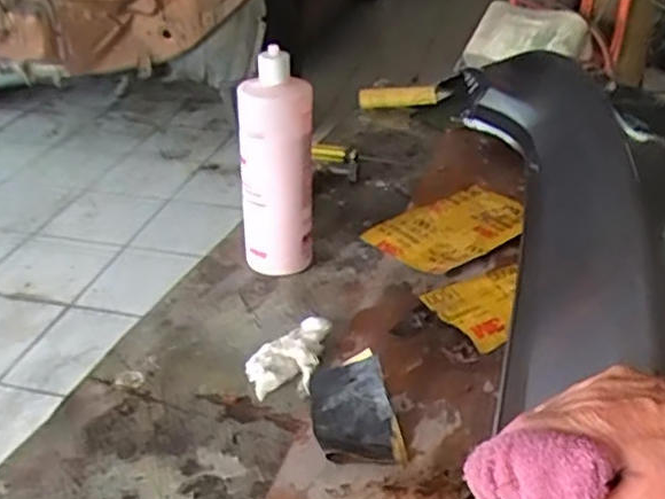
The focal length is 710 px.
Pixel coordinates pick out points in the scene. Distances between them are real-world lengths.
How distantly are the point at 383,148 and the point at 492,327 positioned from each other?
1.641 ft

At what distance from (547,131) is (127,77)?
6.529 ft

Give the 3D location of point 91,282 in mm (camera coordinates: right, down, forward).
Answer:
(-637, 88, 1884)

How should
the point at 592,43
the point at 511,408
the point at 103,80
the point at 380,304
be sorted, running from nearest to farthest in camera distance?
the point at 511,408 < the point at 380,304 < the point at 592,43 < the point at 103,80

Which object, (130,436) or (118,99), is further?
(118,99)

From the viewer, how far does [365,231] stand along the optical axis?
0.914m

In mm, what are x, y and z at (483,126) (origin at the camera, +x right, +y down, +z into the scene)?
(222, -180, 1054)

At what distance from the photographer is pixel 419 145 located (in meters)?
1.165

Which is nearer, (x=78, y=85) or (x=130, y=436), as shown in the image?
(x=130, y=436)

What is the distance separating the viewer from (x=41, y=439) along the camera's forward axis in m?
0.611

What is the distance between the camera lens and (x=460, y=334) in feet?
2.389

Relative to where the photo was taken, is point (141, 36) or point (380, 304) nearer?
point (380, 304)

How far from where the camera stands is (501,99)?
1106 millimetres

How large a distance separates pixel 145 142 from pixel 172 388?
214.2 centimetres

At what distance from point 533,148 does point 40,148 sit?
2.020m

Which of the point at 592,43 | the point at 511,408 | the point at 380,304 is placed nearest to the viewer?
the point at 511,408

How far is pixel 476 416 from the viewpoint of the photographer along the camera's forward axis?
635mm

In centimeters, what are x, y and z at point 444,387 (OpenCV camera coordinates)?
(10.4, 12.8, 66.4)

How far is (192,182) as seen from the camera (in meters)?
2.375

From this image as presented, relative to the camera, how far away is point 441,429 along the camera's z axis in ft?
2.037

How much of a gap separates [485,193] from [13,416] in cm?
104.8

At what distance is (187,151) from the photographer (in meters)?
2.648

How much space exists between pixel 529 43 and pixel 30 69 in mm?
1587
